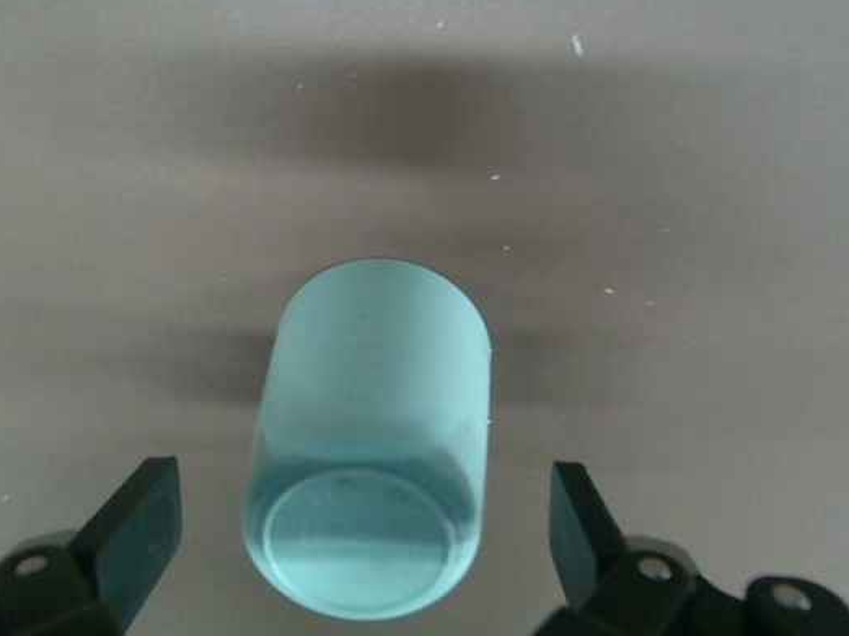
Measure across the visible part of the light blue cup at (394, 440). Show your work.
Physical size ≈ 5.9 cm
Opposite edges: (256, 429), (487, 449)
Apparent size = √((487 − 256)² + (449 − 429)²) = 232 px
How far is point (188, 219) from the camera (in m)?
0.203
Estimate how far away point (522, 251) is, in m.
0.205
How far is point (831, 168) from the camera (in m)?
0.193
